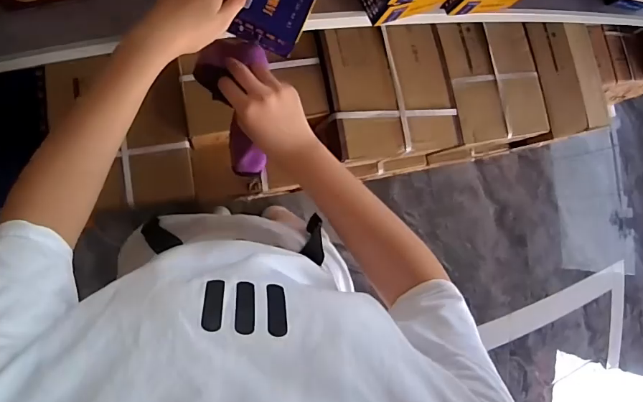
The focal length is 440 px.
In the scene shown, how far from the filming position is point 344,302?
341 mm

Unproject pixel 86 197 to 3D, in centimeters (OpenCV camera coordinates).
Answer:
(-21.2, 0.1, 36.0)

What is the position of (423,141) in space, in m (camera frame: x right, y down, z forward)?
(0.212, -0.116, 0.886)

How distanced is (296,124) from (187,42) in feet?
0.489

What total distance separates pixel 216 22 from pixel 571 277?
7.403ft

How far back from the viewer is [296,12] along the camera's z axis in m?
0.471

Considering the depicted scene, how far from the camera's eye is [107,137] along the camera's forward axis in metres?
0.355

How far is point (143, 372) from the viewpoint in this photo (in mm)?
239

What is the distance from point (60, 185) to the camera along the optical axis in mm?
340

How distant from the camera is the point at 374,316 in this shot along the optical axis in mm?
335

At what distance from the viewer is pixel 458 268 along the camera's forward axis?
6.187 feet

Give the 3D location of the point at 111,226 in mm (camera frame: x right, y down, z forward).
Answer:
(-726, 104, 1421)

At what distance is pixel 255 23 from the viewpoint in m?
0.467

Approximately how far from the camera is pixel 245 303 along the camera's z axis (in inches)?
12.15

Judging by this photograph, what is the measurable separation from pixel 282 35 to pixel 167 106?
38.2cm
